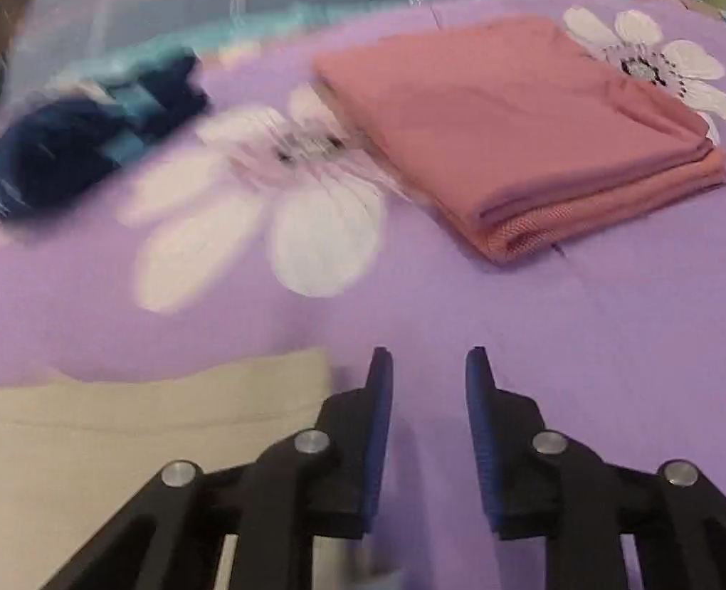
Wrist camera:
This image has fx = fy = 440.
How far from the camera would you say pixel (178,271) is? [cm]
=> 20.7cm
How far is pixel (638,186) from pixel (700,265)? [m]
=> 0.056m
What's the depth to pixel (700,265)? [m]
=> 0.154m
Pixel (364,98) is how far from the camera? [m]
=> 0.252m
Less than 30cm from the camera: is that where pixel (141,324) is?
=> yep
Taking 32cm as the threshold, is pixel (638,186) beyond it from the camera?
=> nope
